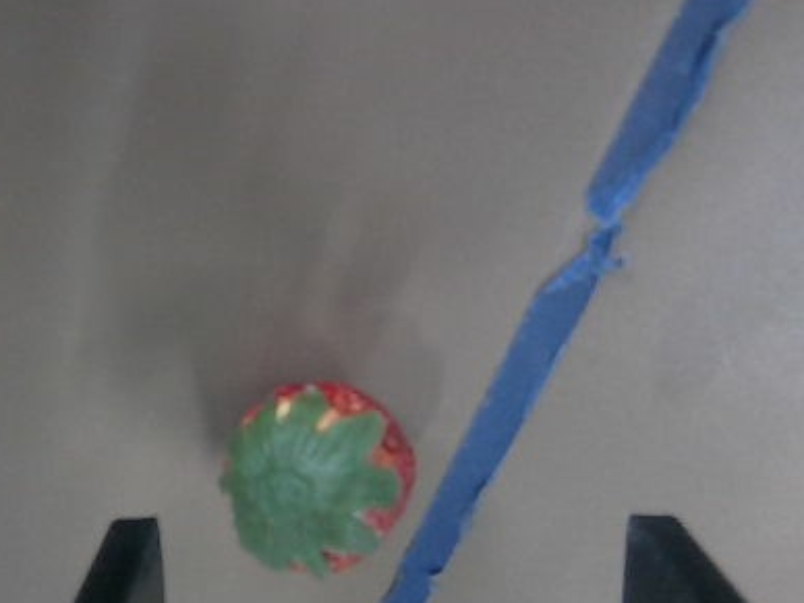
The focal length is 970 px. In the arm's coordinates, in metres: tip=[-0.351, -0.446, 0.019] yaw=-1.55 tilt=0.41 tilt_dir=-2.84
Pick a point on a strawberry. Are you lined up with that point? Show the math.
Strawberry: pixel (318, 477)
Going straight down, the gripper lands at: (372, 464)
Error right in the picture ≈ -0.012 m
Error up in the picture ≈ 0.020 m
Picture right, in the arm's axes = (cos(yaw), sin(yaw)) = (cos(-1.55), sin(-1.55)) = (0.021, -1.000)
Picture up, in the arm's axes = (-sin(yaw), cos(yaw)) = (1.000, 0.021)
Move = error right * picture right + error up * picture up = -0.012 * (0.021, -1.000) + 0.020 * (1.000, 0.021) = (0.020, 0.012) m
Goal = tip + move = (-0.351, -0.446) + (0.020, 0.012) = (-0.331, -0.434) m
Length of the move = sqrt(0.020^2 + 0.012^2) = 0.023 m
Lined up (within 0.02 m)? 0.023 >= 0.02, so no
